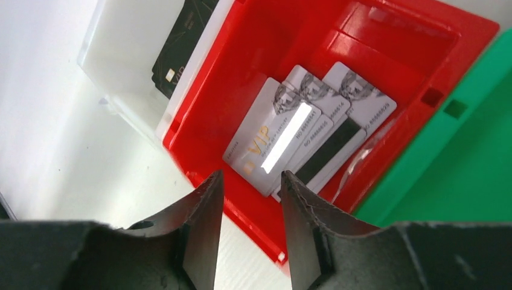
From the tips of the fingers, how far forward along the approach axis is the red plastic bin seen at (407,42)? 58 mm.
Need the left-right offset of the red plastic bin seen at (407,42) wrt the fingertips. 89 mm to the right.
